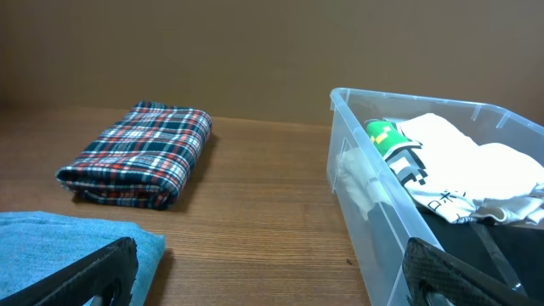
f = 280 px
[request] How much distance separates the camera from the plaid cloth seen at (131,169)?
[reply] 321 mm
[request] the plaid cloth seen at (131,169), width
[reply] 215 mm
